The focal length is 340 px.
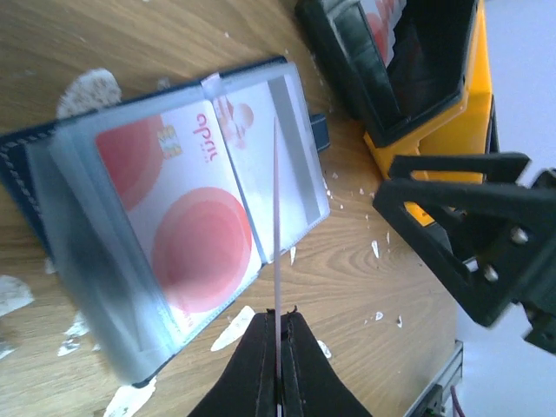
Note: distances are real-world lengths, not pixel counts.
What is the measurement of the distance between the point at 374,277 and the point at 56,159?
28.8 cm

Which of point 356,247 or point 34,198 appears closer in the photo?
point 34,198

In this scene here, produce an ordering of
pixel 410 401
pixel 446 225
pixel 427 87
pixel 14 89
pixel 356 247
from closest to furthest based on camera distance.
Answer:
1. pixel 14 89
2. pixel 446 225
3. pixel 427 87
4. pixel 356 247
5. pixel 410 401

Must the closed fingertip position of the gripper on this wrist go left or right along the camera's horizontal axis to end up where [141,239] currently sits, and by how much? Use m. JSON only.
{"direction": "left", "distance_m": 0.050}

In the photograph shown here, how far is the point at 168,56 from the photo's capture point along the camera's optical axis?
0.475 ft

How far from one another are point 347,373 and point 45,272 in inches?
10.03

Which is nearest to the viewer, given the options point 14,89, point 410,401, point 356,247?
point 14,89

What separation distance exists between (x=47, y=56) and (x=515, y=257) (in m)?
0.194

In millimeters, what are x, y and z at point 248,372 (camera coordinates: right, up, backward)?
(-5, -29, -62)

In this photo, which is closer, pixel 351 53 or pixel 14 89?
pixel 14 89

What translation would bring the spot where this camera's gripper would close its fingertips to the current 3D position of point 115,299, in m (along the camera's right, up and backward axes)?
(-0.058, 0.003, -0.026)

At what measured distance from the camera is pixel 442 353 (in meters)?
0.571

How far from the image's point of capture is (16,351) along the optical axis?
10.6 centimetres

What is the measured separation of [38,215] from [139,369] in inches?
2.71

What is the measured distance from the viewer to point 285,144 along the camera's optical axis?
188mm

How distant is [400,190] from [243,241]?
0.081 m

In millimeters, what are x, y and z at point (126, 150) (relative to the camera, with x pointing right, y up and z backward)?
(-52, 21, -117)

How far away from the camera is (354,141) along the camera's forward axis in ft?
0.933

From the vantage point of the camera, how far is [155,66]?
0.461 ft

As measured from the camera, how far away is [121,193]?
11.6 cm

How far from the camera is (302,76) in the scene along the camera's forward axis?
22.3 cm

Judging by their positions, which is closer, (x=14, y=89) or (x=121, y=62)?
(x=14, y=89)

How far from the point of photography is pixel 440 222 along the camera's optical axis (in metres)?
0.227

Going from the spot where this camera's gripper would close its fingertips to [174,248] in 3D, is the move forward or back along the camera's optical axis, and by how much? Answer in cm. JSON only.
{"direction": "forward", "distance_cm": 3.9}

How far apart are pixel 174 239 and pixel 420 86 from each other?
22.6 cm

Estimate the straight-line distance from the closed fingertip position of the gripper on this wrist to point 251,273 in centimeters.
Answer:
7.8

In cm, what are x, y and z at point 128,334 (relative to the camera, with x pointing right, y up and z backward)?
(-5.5, -4.5, -12.6)
